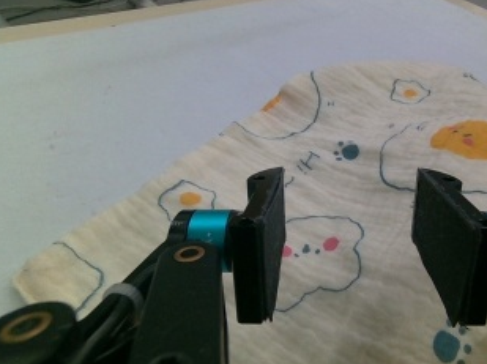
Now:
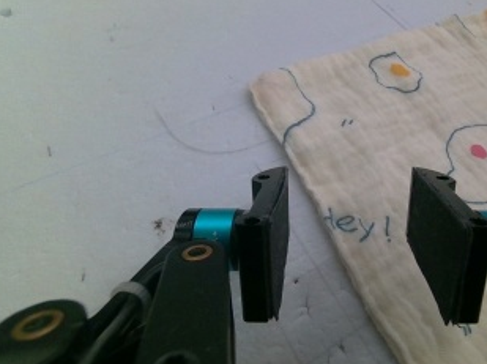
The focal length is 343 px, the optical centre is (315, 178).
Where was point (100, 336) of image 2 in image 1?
on the gripper
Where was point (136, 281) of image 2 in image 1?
on the gripper
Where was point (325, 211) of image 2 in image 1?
hidden
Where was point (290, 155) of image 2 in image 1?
hidden
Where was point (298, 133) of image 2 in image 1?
hidden
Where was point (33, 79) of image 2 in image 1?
out of view
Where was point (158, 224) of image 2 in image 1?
hidden
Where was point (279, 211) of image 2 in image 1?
on the gripper
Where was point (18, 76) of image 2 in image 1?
out of view
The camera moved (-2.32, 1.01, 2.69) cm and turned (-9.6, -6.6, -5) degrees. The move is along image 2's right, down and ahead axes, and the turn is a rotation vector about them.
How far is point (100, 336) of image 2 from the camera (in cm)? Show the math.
In image 1: it moves with the camera, so can't triangulate
Estimated depth ≈ 5.5 cm
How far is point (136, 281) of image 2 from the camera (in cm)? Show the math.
In image 1: it moves with the camera, so can't triangulate
Estimated depth ≈ 6.7 cm
